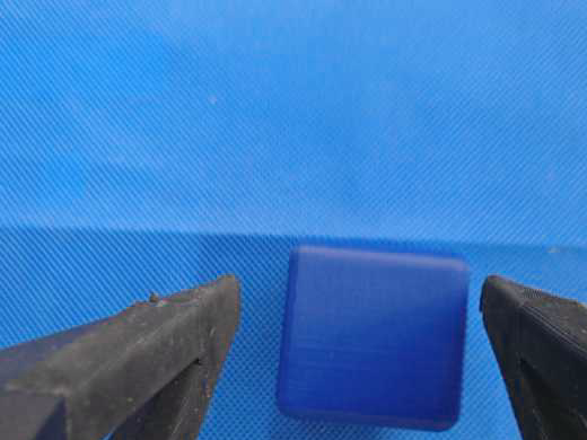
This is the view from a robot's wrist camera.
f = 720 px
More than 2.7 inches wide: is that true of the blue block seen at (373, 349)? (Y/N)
N

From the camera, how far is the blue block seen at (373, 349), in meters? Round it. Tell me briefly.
Measured from the camera, the blue block seen at (373, 349) is 0.16 meters away.

